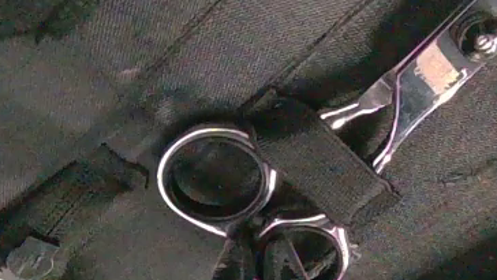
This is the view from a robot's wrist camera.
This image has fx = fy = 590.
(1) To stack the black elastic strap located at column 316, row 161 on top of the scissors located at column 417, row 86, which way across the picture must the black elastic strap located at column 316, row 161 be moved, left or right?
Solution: right
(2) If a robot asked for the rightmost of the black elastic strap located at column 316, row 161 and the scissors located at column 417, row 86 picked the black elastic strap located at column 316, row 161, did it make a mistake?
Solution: yes
